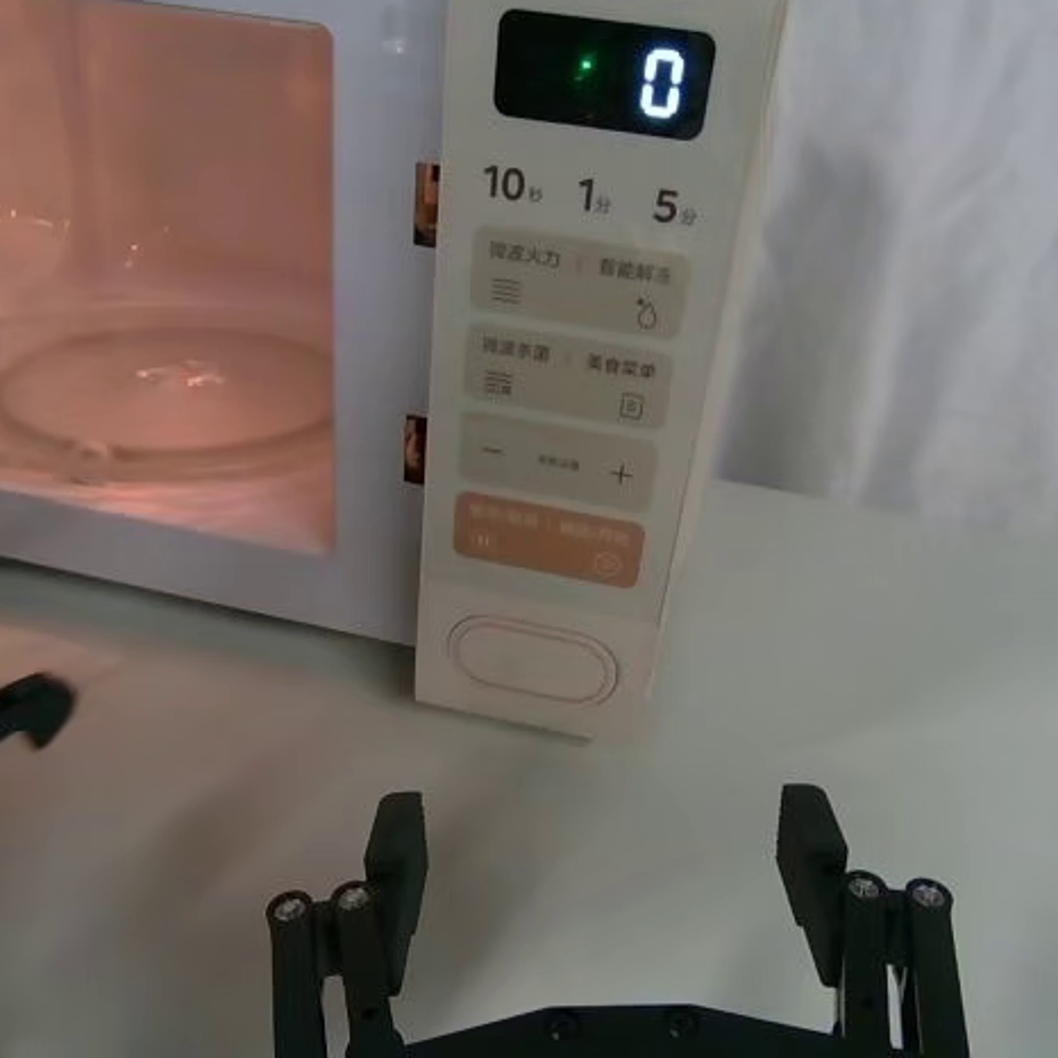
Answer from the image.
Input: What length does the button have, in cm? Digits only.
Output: 6
